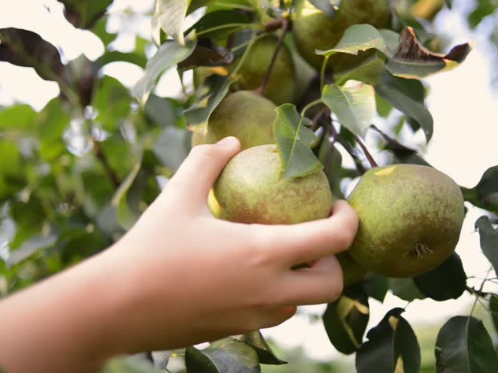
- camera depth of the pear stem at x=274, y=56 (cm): 57.5
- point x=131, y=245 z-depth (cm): 39.9
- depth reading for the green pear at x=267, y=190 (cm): 46.5
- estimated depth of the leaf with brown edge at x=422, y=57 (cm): 50.5
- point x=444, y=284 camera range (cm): 55.4
